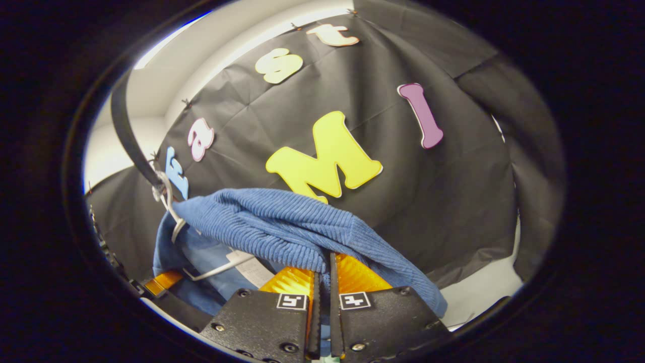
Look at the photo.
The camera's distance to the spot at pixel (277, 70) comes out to 0.51 meters.
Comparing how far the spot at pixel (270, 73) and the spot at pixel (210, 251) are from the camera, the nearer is the spot at pixel (210, 251).
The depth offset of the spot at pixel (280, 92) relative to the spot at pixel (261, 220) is 0.40 meters.
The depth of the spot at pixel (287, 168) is 0.57 meters.
